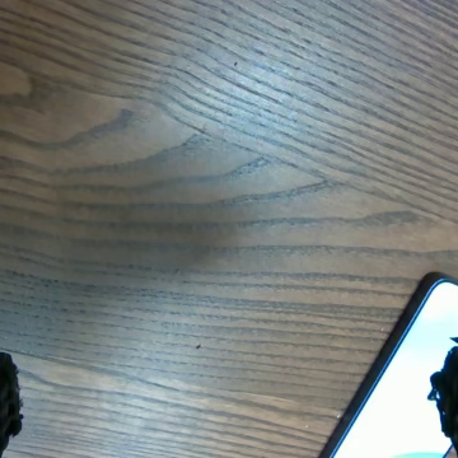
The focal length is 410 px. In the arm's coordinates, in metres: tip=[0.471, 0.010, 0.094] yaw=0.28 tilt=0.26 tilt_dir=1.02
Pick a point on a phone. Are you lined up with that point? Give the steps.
Phone: pixel (389, 428)
Where the gripper would land: (174, 241)
Offset right in the picture ≈ 0.123 m
Offset up in the picture ≈ -0.120 m
Picture right, in the arm's axes = (cos(yaw), sin(yaw)) = (cos(0.28), sin(0.28)) = (0.961, 0.276)
Picture up, in the arm's axes = (-sin(yaw), cos(yaw)) = (-0.276, 0.961)
Move = offset right × picture right + offset up × picture up = 0.123 × (0.961, 0.276) + (-0.120) × (-0.276, 0.961) = (0.151, -0.081) m
Goal = tip + move = (0.471, 0.010) + (0.151, -0.081) = (0.622, -0.071) m
Distance to move = √(0.151² + (-0.081)²) = 0.171 m
Lined up (within 0.02 m)? 0.171 ≥ 0.02, so no
